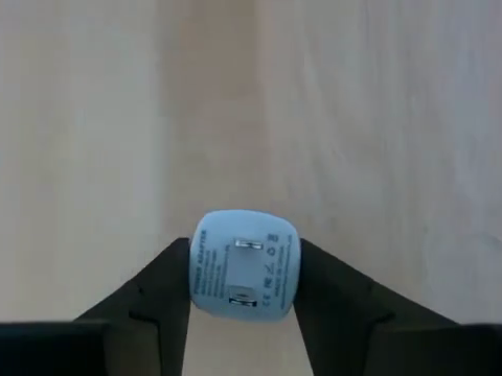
[request] how wide would u say the small pale-blue plug adapter at (245,262) is
[reply] 2.9 cm
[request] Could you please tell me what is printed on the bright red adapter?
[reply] The adapter is pale bluish-white, not red; it reads "POWER ADAPTER".
[request] Give the depth of the small pale-blue plug adapter at (245,262) relative to the camera.
[reply] 8.8 cm
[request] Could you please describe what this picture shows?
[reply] A small, pale power adapter with printed markings is held between two dark gripper fingers in front of a blurry, pale wood-like surface.
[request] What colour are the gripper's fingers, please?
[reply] Black.
